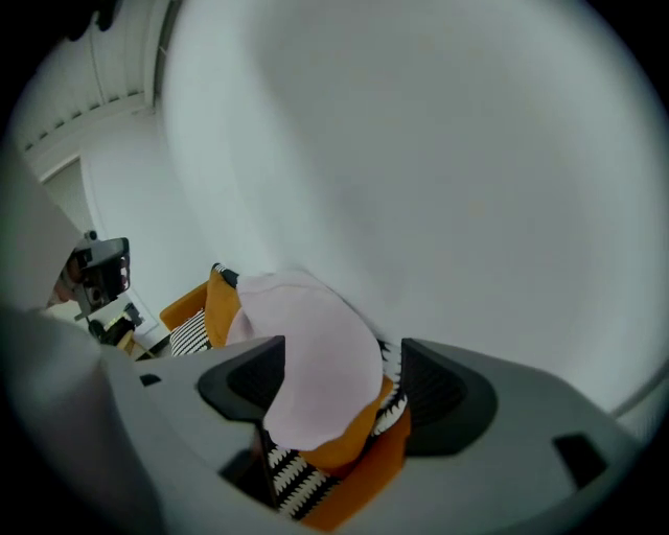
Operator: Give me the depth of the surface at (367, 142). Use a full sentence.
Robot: By my estimate, the surface at (367, 142) is 12.8 cm from the camera.
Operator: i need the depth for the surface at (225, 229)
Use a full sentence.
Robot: Looking through the camera, the surface at (225, 229) is about 54.9 cm away.
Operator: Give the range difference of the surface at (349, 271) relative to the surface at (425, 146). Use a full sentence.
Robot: Behind the surface at (425, 146), at a greater camera distance, sits the surface at (349, 271), by 13.5 cm.
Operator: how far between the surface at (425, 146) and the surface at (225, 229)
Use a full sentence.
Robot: The distance from the surface at (425, 146) to the surface at (225, 229) is 68.8 cm.
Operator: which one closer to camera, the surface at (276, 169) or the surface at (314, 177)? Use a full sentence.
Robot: Measured from the camera, the closer of the surface at (276, 169) and the surface at (314, 177) is the surface at (314, 177).
